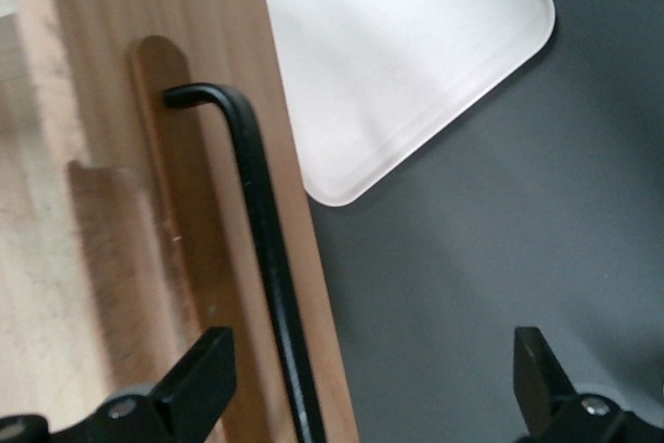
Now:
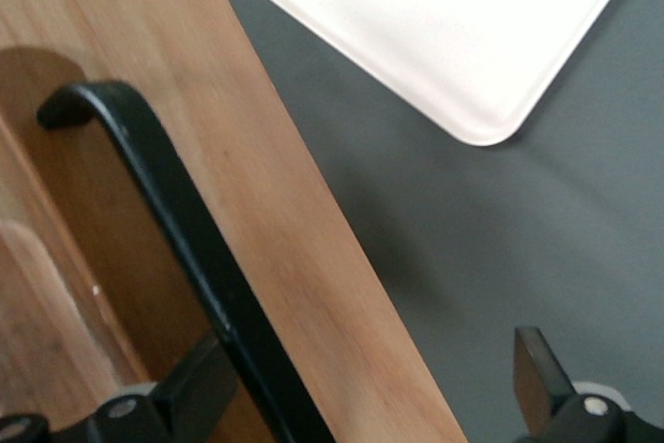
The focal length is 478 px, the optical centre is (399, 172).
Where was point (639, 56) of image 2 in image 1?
[449, 177]
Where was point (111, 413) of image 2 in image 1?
on the gripper
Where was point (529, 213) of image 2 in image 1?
[346, 266]
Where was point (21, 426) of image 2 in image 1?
on the gripper
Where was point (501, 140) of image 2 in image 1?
[339, 205]
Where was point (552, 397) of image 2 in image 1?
on the gripper
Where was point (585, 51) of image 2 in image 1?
[415, 160]
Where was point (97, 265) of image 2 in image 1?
moved
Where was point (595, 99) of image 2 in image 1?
[413, 197]
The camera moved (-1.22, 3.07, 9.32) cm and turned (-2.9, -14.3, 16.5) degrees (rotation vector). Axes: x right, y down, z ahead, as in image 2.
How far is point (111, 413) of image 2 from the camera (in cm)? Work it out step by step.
Match in image 1: it moves with the camera, so can't triangulate
Estimated depth ≈ 9.7 cm
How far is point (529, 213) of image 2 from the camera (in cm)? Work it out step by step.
Match in image 1: (346, 266)
Lens distortion: small
Corrected for the turn = (346, 266) rotated by (2.9, 14.3, -16.5) degrees = (490, 236)
Parallax in x = 490 − 529 = -39 px
Pixels from centre = 490 − 399 = 91 px
Depth = (focal length × move right − pixels from centre × move ahead) / parallax = (478 × (-1.22) − 91 × 9.32) / (-39) = (-583.16 − 848.12) / (-39) = -1431.28 / (-39) = 36.7 cm
